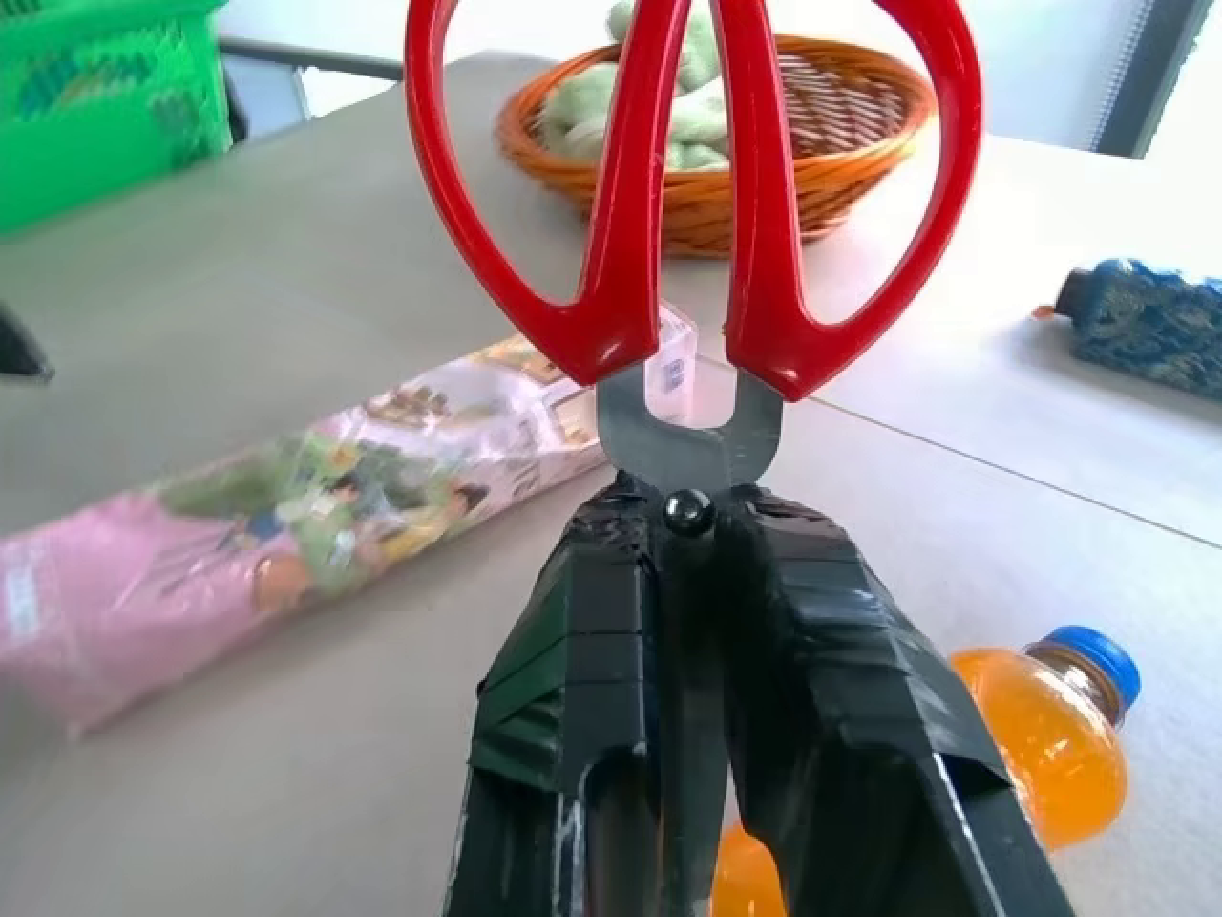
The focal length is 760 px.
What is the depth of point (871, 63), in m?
0.477
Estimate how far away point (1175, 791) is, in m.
0.216
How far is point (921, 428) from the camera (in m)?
0.342
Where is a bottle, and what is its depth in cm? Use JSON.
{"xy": [1148, 323], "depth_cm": 34.8}
